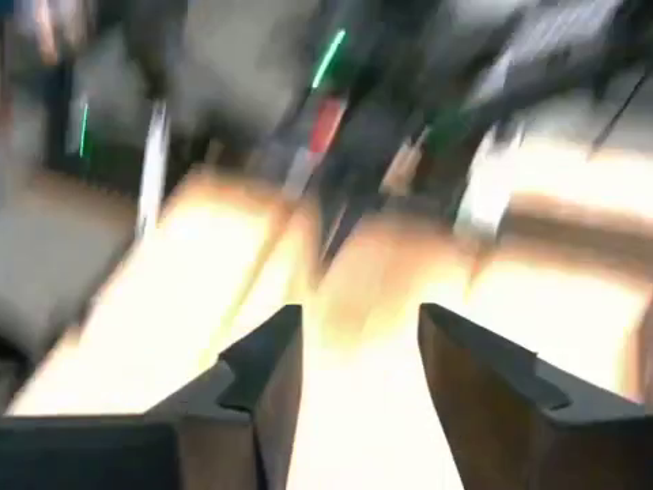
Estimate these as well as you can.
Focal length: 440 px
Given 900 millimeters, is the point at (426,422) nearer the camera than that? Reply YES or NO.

YES

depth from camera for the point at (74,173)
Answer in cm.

about 74.3 centimeters

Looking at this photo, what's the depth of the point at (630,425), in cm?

about 4.5 centimeters

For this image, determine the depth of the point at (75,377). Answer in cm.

about 50.5 centimeters

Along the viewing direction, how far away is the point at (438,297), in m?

about 0.539 meters

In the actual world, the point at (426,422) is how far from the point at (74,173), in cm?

about 68.4 centimeters

